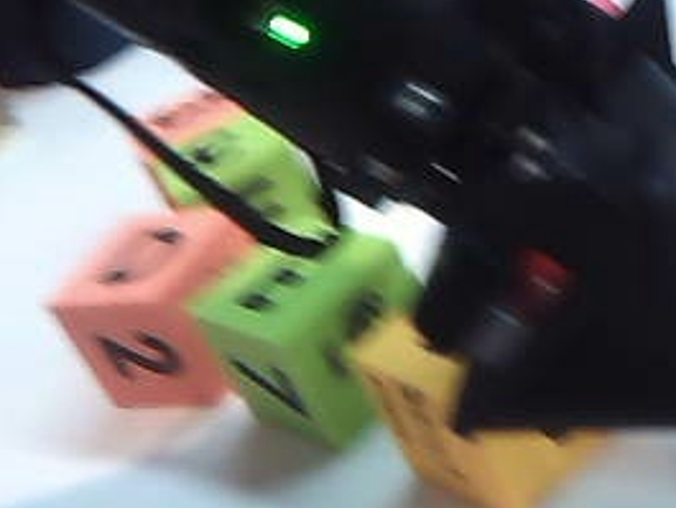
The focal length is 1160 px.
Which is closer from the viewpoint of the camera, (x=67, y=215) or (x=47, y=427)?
(x=47, y=427)

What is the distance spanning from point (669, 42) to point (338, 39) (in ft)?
0.319

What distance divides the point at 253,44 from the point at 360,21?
0.068ft

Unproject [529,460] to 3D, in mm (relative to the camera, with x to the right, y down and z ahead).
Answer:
(51, 56, 309)

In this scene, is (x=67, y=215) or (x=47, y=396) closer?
(x=47, y=396)

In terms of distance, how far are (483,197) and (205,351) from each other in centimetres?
24.5

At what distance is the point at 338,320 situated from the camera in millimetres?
359

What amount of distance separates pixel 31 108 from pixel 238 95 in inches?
22.94

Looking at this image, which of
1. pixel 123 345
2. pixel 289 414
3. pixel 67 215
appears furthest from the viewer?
pixel 67 215

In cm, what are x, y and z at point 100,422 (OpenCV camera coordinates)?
(-8.4, 6.1, 44.6)

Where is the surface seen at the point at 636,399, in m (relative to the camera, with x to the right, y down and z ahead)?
(0.054, 0.027, 0.205)

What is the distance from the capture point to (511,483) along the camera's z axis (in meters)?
0.307

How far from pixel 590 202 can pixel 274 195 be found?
0.982 ft

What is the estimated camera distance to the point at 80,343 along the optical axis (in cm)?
43.4

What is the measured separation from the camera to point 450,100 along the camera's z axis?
21.4 cm

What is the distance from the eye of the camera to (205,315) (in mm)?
378

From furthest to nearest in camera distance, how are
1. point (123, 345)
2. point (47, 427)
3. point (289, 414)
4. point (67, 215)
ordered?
1. point (67, 215)
2. point (47, 427)
3. point (123, 345)
4. point (289, 414)

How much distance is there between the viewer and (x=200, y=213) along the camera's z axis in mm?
437

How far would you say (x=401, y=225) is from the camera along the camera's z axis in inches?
18.71

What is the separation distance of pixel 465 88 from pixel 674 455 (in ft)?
0.481

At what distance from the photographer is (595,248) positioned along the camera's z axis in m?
0.184

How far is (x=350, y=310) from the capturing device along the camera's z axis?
0.361 metres

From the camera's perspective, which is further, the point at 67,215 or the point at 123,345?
the point at 67,215
